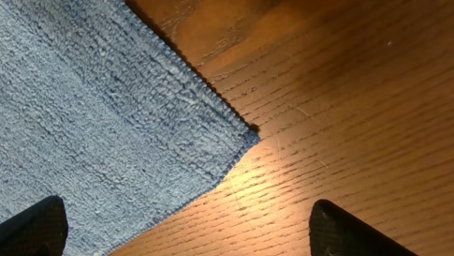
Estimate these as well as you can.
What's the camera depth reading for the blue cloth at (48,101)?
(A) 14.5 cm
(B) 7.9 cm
A
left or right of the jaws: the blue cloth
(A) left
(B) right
A
